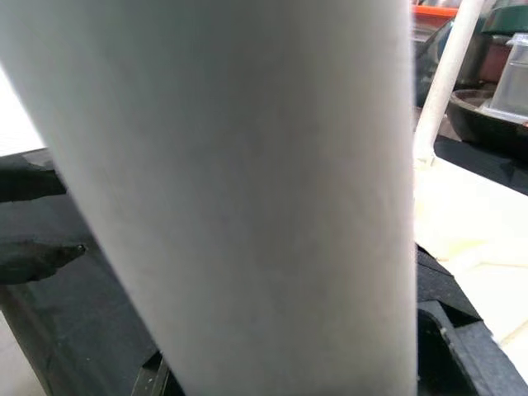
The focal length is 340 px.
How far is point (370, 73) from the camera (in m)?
0.047
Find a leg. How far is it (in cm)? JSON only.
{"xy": [248, 190], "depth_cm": 4.8}
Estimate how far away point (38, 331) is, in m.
0.227
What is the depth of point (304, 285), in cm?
5.4
